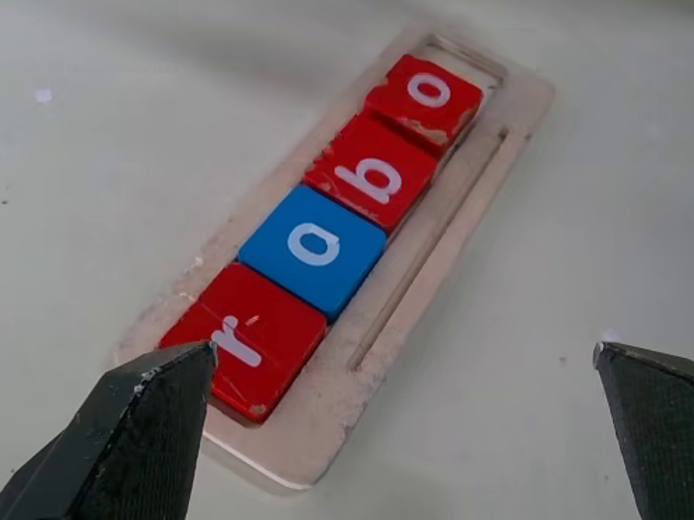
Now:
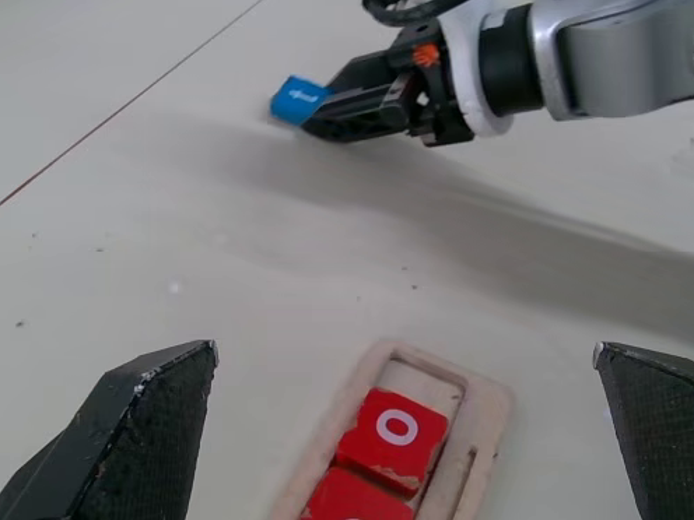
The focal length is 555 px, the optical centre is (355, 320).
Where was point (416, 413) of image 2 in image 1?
[450, 81]
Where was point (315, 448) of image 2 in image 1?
[340, 104]
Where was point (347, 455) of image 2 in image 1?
[374, 106]
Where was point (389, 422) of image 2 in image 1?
[421, 85]
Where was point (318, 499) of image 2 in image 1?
[341, 138]
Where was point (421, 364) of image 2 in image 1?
[460, 47]
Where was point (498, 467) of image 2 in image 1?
[530, 148]
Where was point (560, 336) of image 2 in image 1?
[614, 45]
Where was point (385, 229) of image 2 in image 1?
out of view
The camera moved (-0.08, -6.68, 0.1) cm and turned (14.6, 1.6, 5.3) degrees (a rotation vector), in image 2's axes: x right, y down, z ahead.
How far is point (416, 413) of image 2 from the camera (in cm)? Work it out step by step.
In image 1: (450, 81)
Lens distortion: small
Without the rotation = (450, 81) rotated by (-14.6, -1.6, -5.3) degrees = (413, 229)
Shift in y = 229 - 413 = -184 px
Pixels from centre = 229 - 320 = -91 px
Depth = (focal length × move down - pixels from centre × move ahead) / shift = (555 × (-6.68) - (-91) × 0.1) / (-184) = (-3707.4 - (-9.1)) / (-184) = -3698.3 / (-184) = 20.1 cm
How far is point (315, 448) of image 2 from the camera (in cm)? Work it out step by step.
In image 1: (340, 104)
Lens distortion: small
Without the rotation = (340, 104) rotated by (-14.6, -1.6, -5.3) degrees = (313, 258)
Shift in y = 258 - 448 = -190 px
Pixels from centre = 258 - 320 = -62 px
Depth = (focal length × move down - pixels from centre × move ahead) / shift = (555 × (-6.68) - (-62) × 0.1) / (-190) = (-3707.4 - (-6.2)) / (-190) = -3701.2 / (-190) = 19.5 cm
